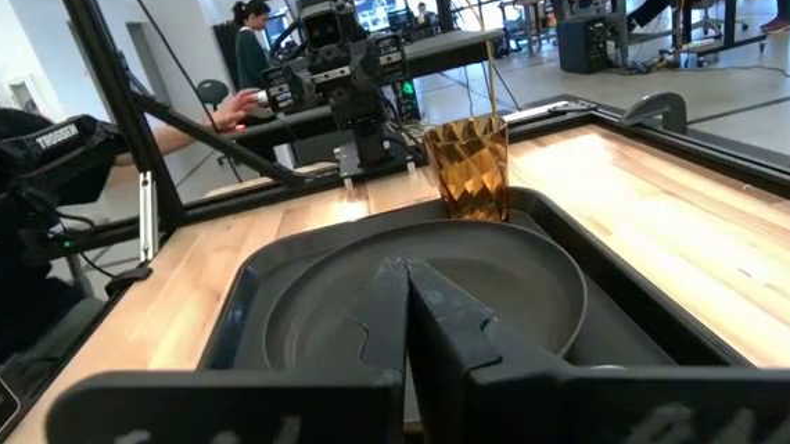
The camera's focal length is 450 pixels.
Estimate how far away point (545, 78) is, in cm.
493.8
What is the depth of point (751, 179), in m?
0.454
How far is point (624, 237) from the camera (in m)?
0.423
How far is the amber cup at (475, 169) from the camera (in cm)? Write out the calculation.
Actual size ≈ 7.7 cm
Edges: (434, 172), (506, 167)
Apparent size = √((506 − 434)² + (172 − 167)²) = 72 px
Distance from the camera = focal length × actual size / apparent size = 450 × 7.7 / 72 = 48.1 cm
